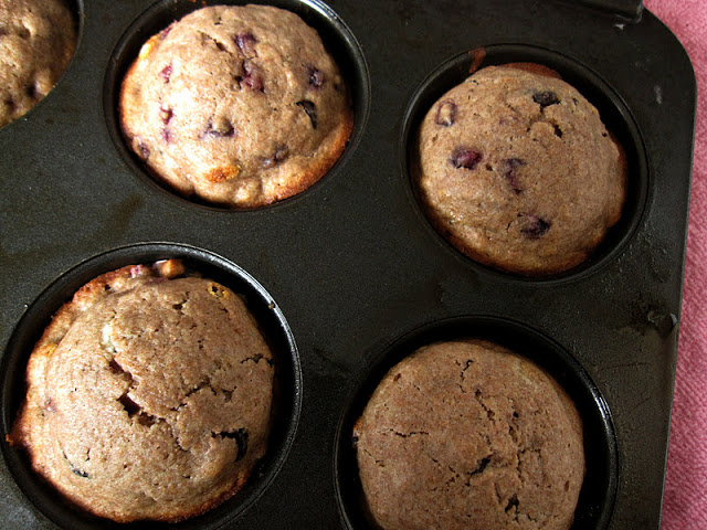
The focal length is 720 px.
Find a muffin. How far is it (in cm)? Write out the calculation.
Pixel: (147, 395)
Edge pixels: (65, 497), (233, 294)
Size in the image = √((233 - 65)² + (497 - 294)²) = 264 px
Actual size ≈ 6.2 cm
Depth = focal length · actual size / size in the image = 720 · 6.2 / 264 = 16.9 cm
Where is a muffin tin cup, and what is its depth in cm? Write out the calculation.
Pixel: (588, 89)
Edge pixels: (440, 65), (645, 202)
Size in the image = √((645 - 440)² + (202 - 65)²) = 247 px
Actual size ≈ 7.0 cm
Depth = focal length · actual size / size in the image = 720 · 7.0 / 247 = 20.4 cm
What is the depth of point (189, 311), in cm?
17.3
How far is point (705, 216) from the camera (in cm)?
22.1
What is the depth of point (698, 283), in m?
0.219
